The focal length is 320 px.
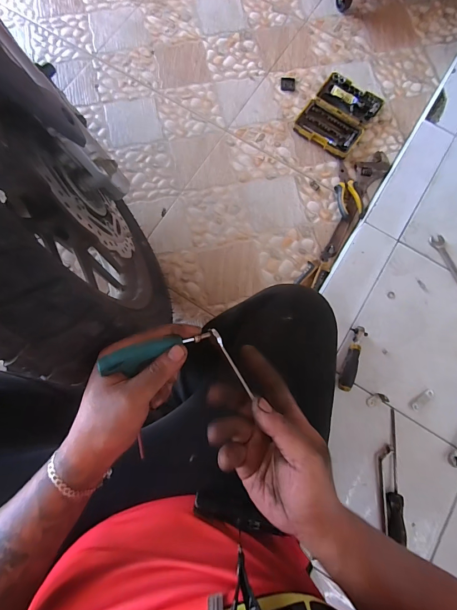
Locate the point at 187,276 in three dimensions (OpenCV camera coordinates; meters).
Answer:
(-0.093, -0.064, 0.708)

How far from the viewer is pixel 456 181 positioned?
698mm

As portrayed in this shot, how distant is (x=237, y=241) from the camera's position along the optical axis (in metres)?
0.723

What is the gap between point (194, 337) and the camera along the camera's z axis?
0.994 ft

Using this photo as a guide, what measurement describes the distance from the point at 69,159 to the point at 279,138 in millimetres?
550

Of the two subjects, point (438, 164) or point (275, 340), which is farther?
point (438, 164)

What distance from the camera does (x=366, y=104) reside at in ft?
2.533

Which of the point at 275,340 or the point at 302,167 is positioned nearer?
the point at 275,340

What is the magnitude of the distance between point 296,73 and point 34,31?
2.294 feet

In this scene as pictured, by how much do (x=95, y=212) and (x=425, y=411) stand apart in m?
0.666

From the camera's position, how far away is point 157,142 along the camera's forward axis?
768 millimetres

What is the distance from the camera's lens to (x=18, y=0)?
0.814 metres

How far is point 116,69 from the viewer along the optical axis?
793mm

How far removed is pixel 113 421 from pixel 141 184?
62.3 cm

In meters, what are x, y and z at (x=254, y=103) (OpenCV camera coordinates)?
(0.066, -0.515, 0.791)

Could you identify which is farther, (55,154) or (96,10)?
(96,10)

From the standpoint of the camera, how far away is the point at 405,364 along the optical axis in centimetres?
62.3

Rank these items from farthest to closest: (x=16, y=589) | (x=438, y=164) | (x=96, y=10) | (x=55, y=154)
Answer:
(x=96, y=10) → (x=438, y=164) → (x=55, y=154) → (x=16, y=589)

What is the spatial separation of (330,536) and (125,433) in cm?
19.7

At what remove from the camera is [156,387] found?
275 mm

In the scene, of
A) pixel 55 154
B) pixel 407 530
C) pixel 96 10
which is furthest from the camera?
pixel 96 10

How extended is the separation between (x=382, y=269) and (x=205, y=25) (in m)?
0.793

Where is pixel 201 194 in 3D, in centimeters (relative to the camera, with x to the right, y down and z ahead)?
(-6.5, -26.4, 74.2)
